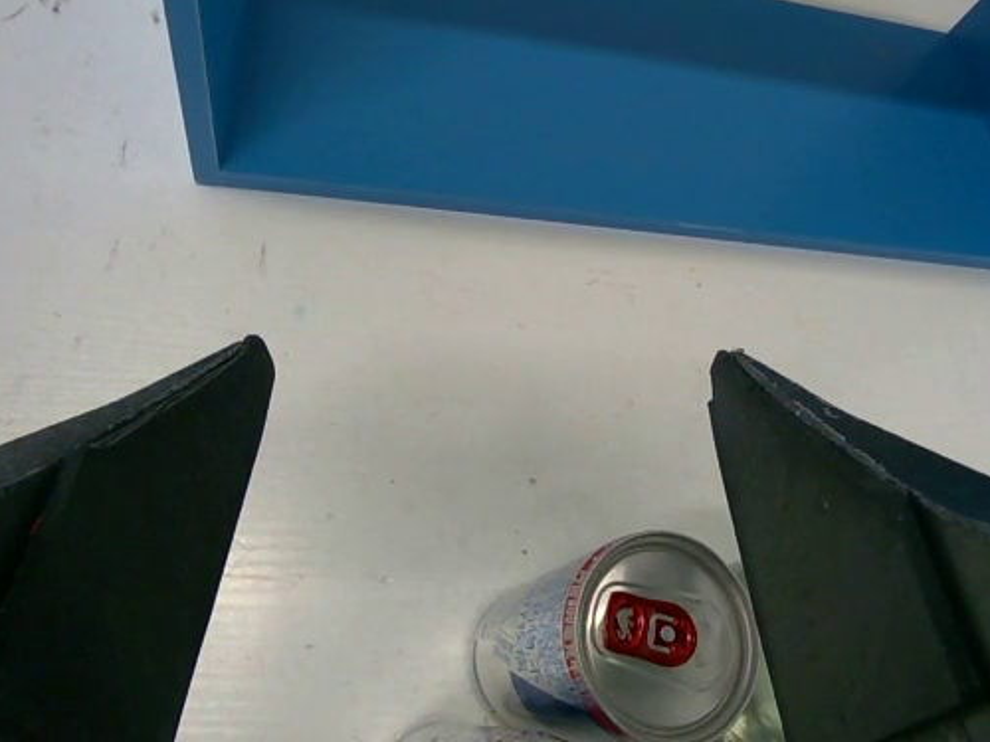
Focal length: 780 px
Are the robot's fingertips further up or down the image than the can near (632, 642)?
Up

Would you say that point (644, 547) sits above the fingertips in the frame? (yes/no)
No

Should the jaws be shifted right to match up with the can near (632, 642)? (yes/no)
Yes

